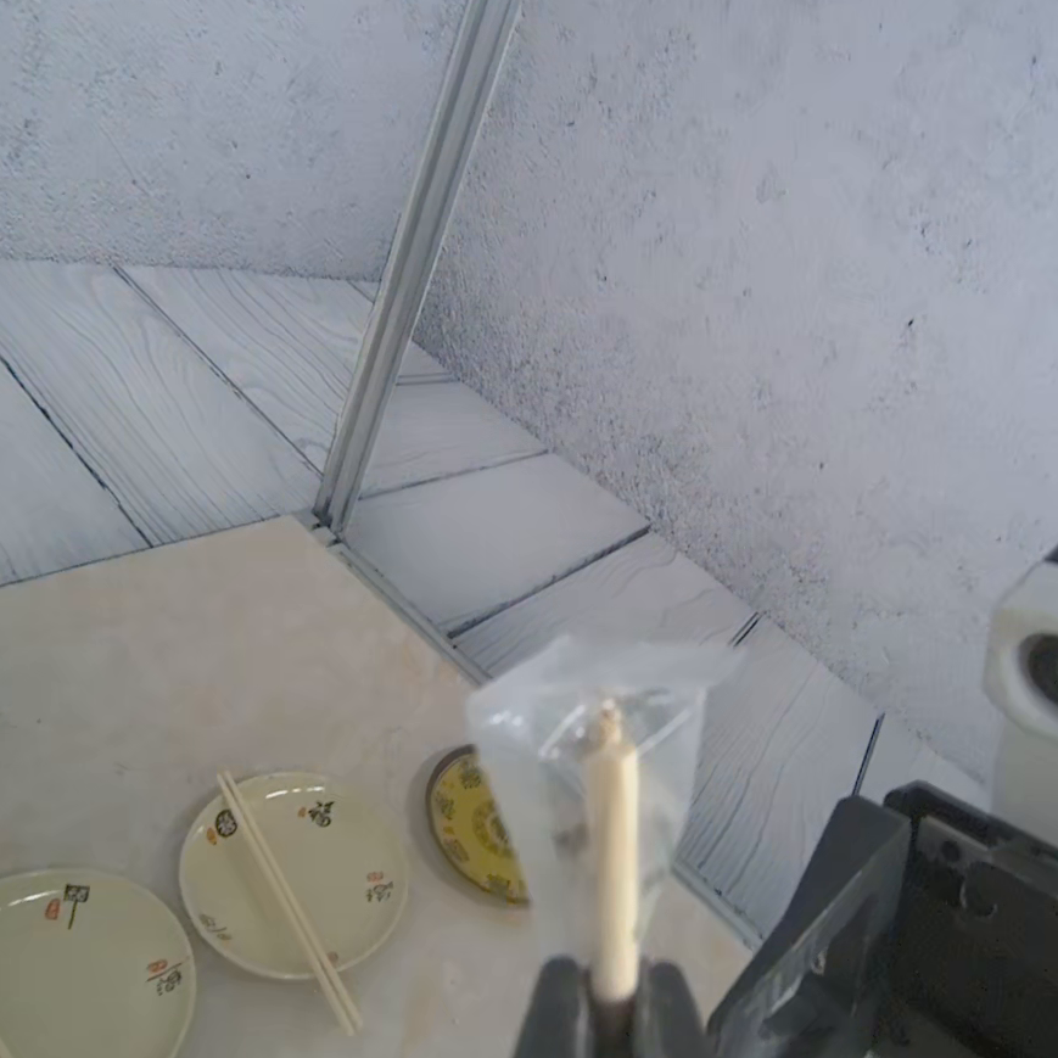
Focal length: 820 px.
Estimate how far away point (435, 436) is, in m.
0.85
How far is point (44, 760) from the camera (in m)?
0.55
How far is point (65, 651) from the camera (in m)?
0.62
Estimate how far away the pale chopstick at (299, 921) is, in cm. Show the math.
Physical size ≈ 18.8 cm
Edge pixels: (220, 772), (357, 1031)
Size in pixels = √((357 − 220)² + (1031 − 772)²) = 293 px
Depth = focal length × physical size / size in pixels = 820 × 18.8 / 293 = 52.6 cm
